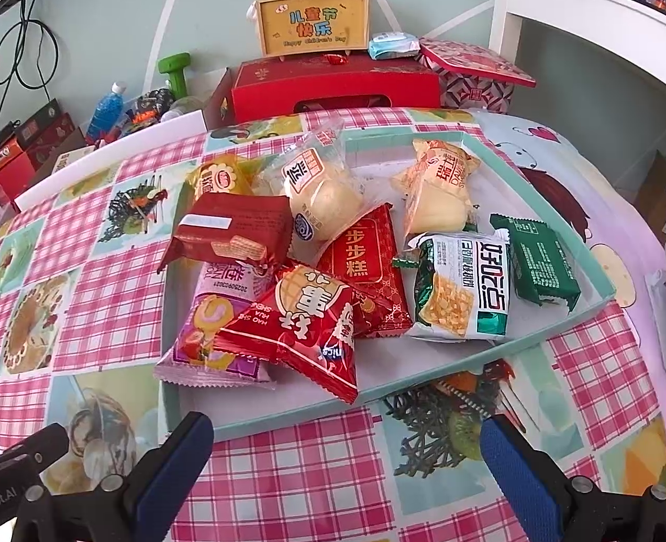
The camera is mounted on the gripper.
Tell me if pixel (305, 128) is nearer to the camera than 10 cm. No
Depth order question: does pixel (597, 194) come after pixel (308, 86) going away from the camera? No
Report the depth value at pixel (167, 370). (Unit: centimeters) 15.2 cm
distance camera pixel (419, 491)
(Unit: centimeters) 13.2 cm
By how much does the camera's distance to pixel (364, 106) exceed its distance to pixel (443, 479)? (Unit: centimeters) 34.1 cm
how far away is pixel (419, 491) from pixel (597, 194)
(Unit: centimeters) 38.0 cm
What's the length of the vector from pixel (308, 86) to pixel (443, 479)? (Unit: centimeters) 51.5 cm
